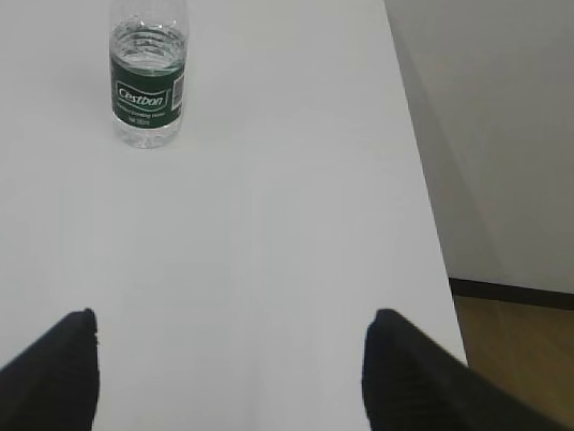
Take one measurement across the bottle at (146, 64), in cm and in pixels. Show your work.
Physical size ≈ 5.9 cm
Edge pixels: (109, 64), (185, 64)
Size in the image = 185 - 109 = 76 px
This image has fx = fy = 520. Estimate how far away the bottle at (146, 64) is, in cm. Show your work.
Depth = focal length · physical size / size in the image = 520 · 5.9 / 76 = 40.4 cm
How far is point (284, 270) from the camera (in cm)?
41.5
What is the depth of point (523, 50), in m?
0.722
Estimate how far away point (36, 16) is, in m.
0.539
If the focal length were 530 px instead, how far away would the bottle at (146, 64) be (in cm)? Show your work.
Depth = focal length · physical size / size in the image = 530 · 5.9 / 76 = 41.1 cm
